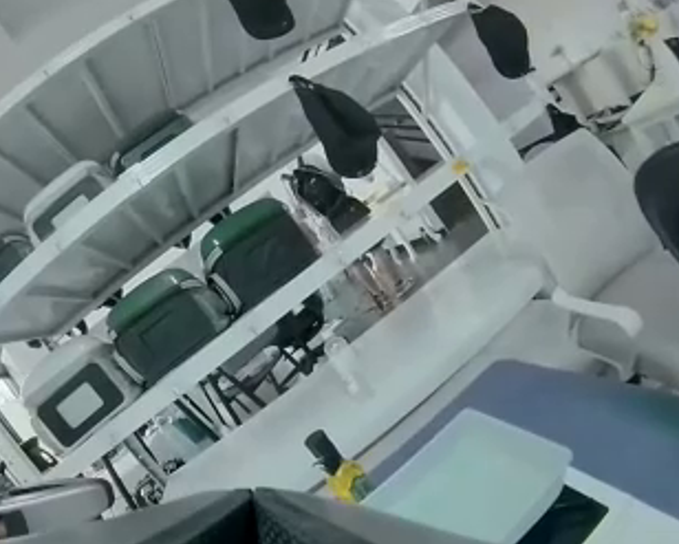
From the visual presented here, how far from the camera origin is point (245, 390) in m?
1.499

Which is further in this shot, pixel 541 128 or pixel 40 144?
pixel 541 128

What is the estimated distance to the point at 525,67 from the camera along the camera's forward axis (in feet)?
3.486

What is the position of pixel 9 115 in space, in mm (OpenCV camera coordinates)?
(-815, -463, 586)

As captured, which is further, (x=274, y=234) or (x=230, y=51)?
(x=230, y=51)

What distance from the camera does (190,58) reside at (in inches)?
41.49

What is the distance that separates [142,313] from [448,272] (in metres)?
1.246

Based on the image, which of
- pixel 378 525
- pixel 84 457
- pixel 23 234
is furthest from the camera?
pixel 23 234

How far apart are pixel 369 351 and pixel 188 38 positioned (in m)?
1.241

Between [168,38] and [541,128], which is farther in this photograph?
[541,128]

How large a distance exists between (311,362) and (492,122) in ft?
5.855

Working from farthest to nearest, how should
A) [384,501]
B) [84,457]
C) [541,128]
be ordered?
[541,128], [84,457], [384,501]

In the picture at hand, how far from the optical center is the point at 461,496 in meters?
0.322

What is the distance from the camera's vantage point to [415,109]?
167.7 cm

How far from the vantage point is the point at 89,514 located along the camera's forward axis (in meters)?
0.141

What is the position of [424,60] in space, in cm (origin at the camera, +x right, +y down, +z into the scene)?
(39.7, -92.3, 140.6)

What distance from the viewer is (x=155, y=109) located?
1.139 meters

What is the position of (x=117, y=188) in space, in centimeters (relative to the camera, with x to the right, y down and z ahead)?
(-47.0, -20.2, 62.7)

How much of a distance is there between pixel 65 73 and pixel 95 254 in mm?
519

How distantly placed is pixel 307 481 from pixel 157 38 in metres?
1.328

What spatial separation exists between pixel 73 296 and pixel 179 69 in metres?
0.911

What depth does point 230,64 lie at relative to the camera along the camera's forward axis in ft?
4.135

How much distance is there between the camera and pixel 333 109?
2.488 ft
